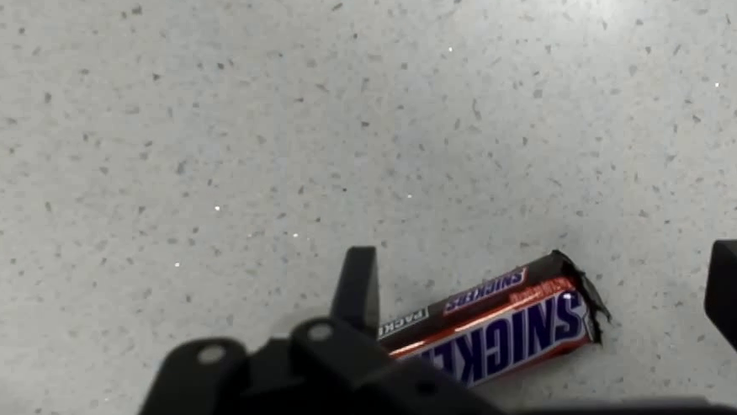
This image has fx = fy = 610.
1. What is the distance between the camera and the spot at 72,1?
About 20.7 centimetres.
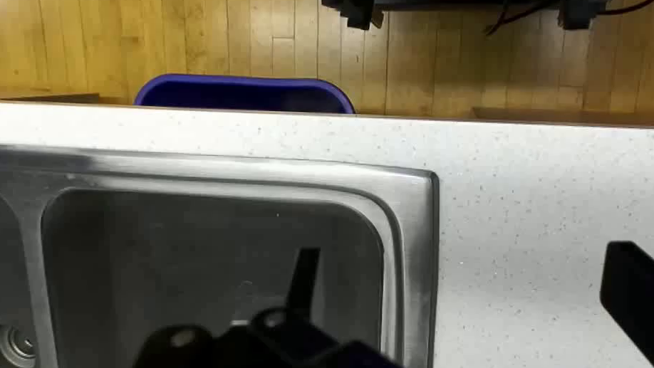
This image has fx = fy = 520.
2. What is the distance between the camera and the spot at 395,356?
About 48.7 centimetres.
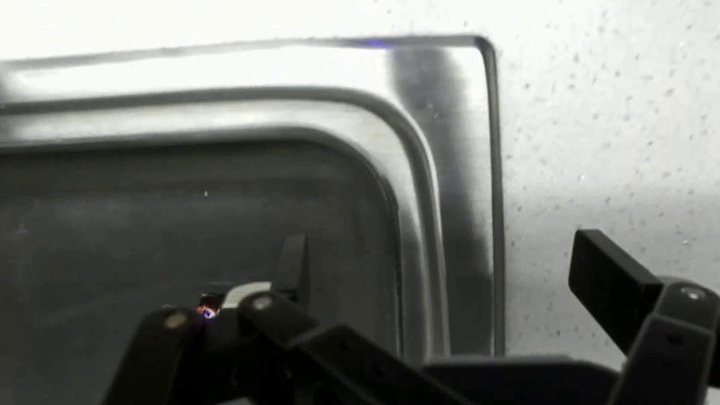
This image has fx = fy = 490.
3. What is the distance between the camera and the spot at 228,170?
About 35.9 centimetres.
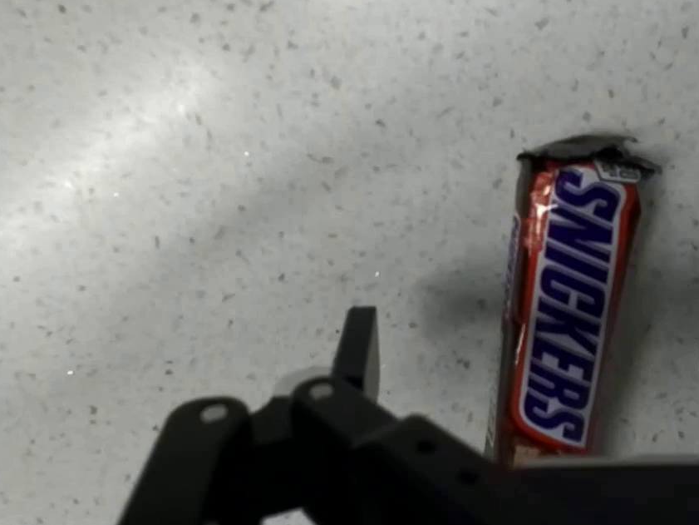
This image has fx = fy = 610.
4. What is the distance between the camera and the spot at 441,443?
About 8.9 centimetres.
